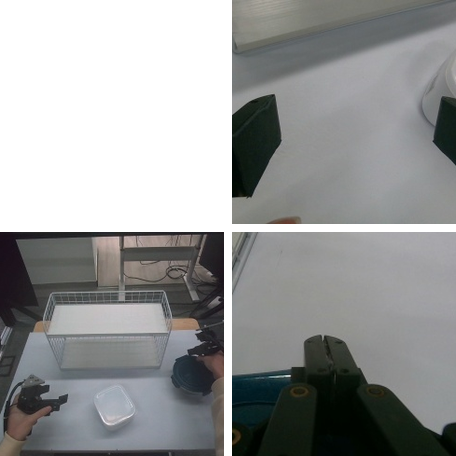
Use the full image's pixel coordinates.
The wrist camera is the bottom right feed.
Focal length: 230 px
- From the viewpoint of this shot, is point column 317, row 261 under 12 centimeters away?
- no
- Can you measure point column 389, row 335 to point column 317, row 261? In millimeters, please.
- About 87 millimeters apart.
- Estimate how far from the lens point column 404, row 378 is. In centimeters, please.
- Roughly 17.5 centimeters.
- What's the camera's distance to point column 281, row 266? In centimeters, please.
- It's about 19.4 centimeters away.
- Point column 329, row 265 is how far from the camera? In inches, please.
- 7.7 inches, roughly.
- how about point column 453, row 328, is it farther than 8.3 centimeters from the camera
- yes
